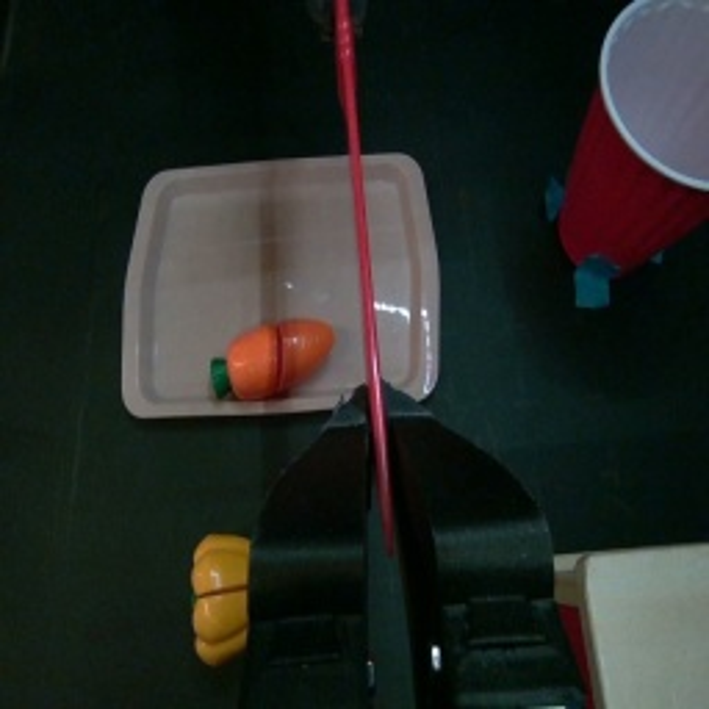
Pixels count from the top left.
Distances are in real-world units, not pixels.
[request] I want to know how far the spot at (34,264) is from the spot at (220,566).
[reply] I get 23.2 centimeters.
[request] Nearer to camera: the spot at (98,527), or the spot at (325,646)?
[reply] Looks like the spot at (325,646).
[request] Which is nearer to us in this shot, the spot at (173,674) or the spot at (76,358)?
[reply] The spot at (173,674), by the look of it.
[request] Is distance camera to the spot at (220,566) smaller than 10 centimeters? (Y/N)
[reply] N
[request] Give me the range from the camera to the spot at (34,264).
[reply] Around 31.9 centimeters.
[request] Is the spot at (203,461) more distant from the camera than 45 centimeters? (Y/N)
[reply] N
